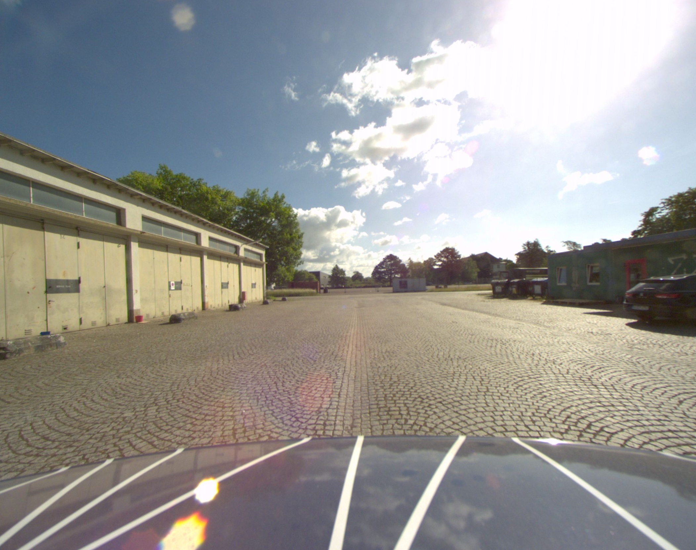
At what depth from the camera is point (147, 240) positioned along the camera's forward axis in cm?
1430

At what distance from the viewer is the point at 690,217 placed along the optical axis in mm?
26856

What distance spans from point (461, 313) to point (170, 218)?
50.8 feet

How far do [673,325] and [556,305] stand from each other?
7231mm

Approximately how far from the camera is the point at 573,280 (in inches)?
689

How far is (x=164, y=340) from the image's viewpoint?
370 inches

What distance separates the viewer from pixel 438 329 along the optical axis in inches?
377

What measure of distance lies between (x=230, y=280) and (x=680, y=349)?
2333 cm

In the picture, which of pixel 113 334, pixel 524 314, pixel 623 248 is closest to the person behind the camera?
pixel 113 334

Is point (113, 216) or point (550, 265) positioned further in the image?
point (550, 265)

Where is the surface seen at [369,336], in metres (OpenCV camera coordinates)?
(0.69, 1.91, 9.17)

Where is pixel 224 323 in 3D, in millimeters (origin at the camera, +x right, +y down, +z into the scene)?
(-5356, 2146, 13352)

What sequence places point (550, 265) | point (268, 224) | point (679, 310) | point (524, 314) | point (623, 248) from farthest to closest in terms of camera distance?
point (268, 224) > point (550, 265) > point (623, 248) > point (524, 314) > point (679, 310)

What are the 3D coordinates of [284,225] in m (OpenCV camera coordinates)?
(-7.08, -5.51, 34.65)

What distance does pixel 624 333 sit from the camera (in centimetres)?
787

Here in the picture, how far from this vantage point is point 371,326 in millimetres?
11769

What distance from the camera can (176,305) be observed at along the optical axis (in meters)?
16.4

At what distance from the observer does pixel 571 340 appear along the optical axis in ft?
24.3

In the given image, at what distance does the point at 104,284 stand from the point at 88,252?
1.28 metres

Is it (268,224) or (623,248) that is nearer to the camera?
(623,248)

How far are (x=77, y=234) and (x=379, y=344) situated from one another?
11184 mm

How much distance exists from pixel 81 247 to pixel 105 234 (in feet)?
3.94

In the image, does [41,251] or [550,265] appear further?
[550,265]
